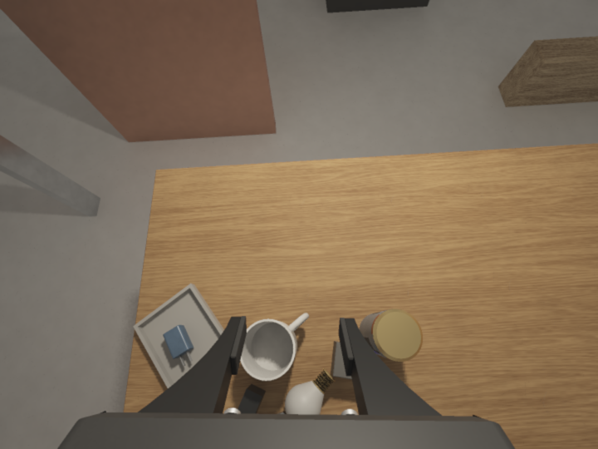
the can at pixel (393,334) camera distance (inches): 15.0
deeper object, the tray at pixel (195,325) vs the block at pixel (251,400): tray
viewer distance to point (517,337) (inches): 19.2
